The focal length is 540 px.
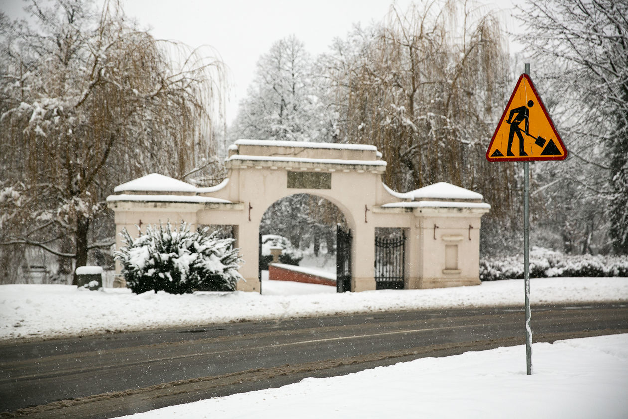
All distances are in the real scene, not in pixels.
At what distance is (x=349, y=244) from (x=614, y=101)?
40.4 feet

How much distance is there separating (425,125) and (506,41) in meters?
4.67

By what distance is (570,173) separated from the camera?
24578 mm

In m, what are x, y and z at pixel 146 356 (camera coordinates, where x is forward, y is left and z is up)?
(8.02, 2.50, -2.18)

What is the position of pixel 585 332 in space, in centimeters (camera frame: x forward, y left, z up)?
(1001, -505, -228)

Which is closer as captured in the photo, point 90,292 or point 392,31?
point 90,292

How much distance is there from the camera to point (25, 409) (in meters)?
5.54

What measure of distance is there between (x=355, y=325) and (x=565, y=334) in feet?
13.0

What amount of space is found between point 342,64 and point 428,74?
14.1 feet

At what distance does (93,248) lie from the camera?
60.2 ft

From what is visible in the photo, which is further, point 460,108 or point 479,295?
point 460,108

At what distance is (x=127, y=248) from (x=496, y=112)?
18131 millimetres

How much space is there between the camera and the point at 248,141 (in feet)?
54.9

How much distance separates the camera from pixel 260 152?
16828mm

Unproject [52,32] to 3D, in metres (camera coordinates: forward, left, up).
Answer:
(19.86, 9.64, 6.53)

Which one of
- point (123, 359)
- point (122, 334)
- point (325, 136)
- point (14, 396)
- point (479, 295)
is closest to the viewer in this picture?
point (14, 396)

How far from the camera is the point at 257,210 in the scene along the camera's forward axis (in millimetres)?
16766

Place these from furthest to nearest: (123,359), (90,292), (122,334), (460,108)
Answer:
(460,108) > (90,292) > (122,334) > (123,359)

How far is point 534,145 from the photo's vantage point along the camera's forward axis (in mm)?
5551

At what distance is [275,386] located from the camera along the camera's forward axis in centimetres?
632

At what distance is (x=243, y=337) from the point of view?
9.68 metres

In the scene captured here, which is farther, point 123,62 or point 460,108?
point 460,108

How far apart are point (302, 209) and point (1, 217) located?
2402 cm
